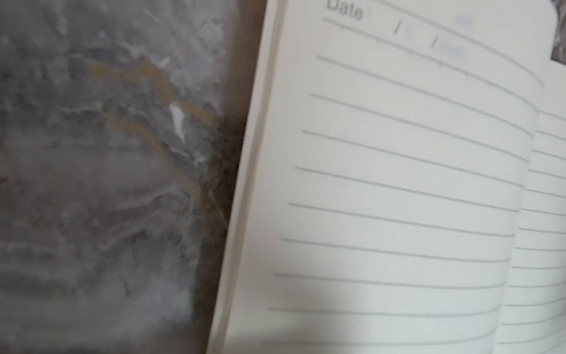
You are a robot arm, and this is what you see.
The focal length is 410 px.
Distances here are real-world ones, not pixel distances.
1. Between pixel (431,95) and pixel (220,334), how far is it? Reply in plain English.
Roughly 0.084m.
2. Is pixel (318,174) in excess of 0.2m from the lens? Write 1 for yes and 0 for no.
0
3. Which one is more distant from the lens: pixel (89,224) or pixel (414,60)? Reply in plain English.
Pixel (414,60) sits farther back.
4. For pixel (220,334) and pixel (548,337), whose distance to the camera is larger? Reply in plain English.
Pixel (548,337) is further.
5. Pixel (318,174) is how far from pixel (298,219)? Reply in plain English.
Just about 0.012m.
6. Distance of pixel (431,95) from the lens? Reply in plain English.
It's about 0.118m away.
7. Checking: how far is pixel (414,60) from pixel (89,224)? Reply in plain English.
Around 0.091m.
